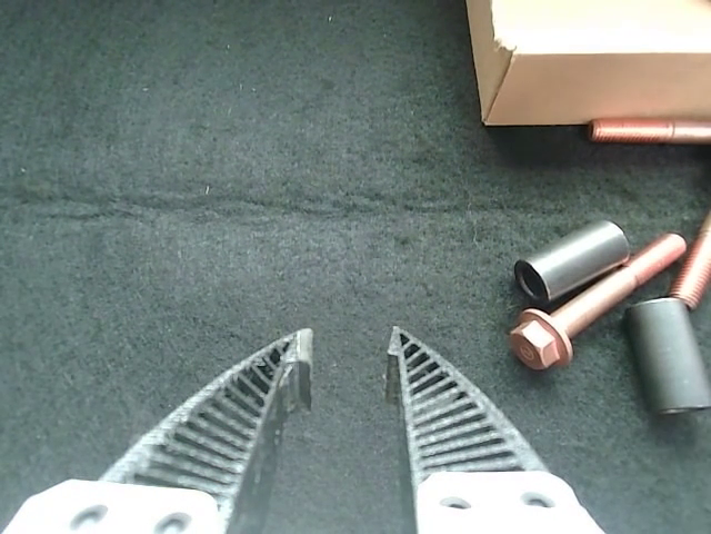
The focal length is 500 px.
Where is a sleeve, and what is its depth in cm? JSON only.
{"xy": [571, 258], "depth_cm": 15.6}
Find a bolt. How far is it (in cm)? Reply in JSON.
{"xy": [599, 303], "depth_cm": 15.6}
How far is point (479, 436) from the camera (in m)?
0.089
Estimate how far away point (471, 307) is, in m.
0.165
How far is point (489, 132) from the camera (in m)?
0.192
